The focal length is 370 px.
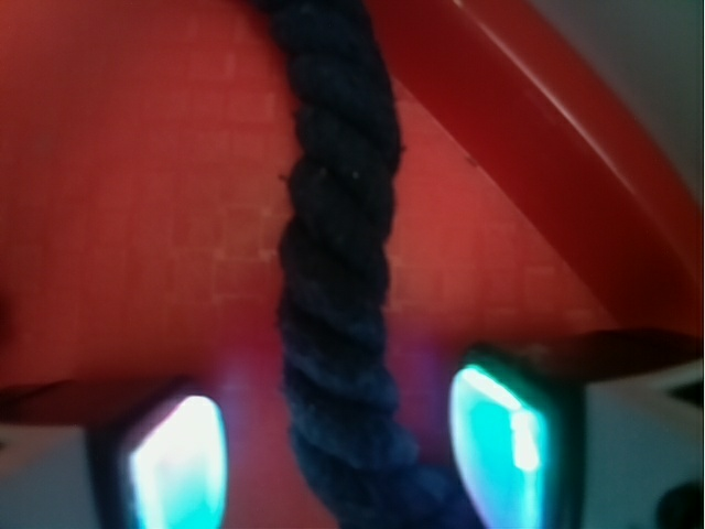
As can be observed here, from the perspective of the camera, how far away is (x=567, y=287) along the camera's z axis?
66 mm

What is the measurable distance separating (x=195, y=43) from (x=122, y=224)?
0.120 feet

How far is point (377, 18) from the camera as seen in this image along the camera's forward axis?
0.061m

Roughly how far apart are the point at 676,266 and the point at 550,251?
2.0 cm

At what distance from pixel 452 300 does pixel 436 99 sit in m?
0.036

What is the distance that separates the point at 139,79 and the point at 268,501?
0.080m

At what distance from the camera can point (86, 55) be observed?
0.212 feet

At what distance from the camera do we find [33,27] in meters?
0.064

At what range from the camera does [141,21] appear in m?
0.066

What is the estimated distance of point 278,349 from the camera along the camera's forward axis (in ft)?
0.204

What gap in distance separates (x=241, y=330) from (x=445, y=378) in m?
0.036

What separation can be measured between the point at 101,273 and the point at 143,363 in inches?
0.68

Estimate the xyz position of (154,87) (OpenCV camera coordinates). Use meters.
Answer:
(-0.033, -0.034, 0.065)

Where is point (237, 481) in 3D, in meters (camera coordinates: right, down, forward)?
(-0.017, 0.036, 0.060)

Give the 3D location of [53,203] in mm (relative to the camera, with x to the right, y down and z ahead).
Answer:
(-51, -12, 62)

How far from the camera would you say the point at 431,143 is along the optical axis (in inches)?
2.59

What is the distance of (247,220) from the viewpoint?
6.4 centimetres

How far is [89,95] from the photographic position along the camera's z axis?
6.4 cm
